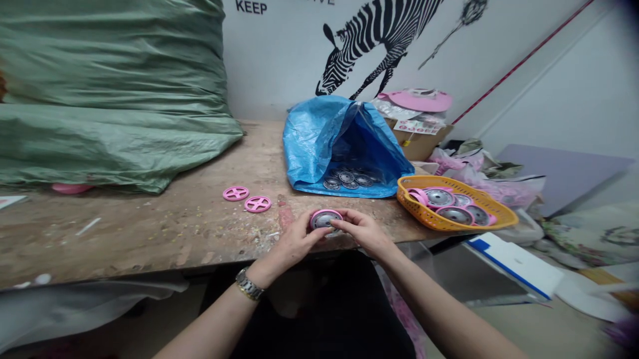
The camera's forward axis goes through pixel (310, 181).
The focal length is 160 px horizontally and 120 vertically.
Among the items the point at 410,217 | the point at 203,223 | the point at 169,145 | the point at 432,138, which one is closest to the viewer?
the point at 203,223

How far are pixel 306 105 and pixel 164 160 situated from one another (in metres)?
0.65

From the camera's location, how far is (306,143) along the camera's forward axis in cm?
66.6

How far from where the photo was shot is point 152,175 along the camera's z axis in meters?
0.43

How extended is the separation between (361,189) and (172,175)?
58.5cm

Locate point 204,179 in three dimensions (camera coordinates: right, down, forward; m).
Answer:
(-0.338, -0.007, 0.507)

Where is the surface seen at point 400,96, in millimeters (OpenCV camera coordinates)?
(568, -705, 994)

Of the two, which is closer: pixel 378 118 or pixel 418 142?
pixel 378 118

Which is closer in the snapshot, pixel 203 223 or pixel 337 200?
pixel 203 223

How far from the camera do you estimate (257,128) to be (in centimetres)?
103.3

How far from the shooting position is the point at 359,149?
0.67 metres

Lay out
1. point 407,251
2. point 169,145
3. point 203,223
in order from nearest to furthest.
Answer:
point 203,223 → point 169,145 → point 407,251

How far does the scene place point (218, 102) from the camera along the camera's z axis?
2.419 feet

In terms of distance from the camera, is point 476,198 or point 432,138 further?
point 432,138

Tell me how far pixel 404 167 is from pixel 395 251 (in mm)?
388

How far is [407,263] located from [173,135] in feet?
2.51

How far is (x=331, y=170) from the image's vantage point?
23.22 inches

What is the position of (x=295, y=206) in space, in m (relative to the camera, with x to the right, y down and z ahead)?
(-0.040, 0.090, 0.432)

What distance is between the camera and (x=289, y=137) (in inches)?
26.73

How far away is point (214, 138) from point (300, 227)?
0.59 m

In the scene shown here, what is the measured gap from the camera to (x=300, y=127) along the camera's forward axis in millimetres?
723

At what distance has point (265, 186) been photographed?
498 millimetres

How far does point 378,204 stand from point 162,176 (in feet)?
2.09
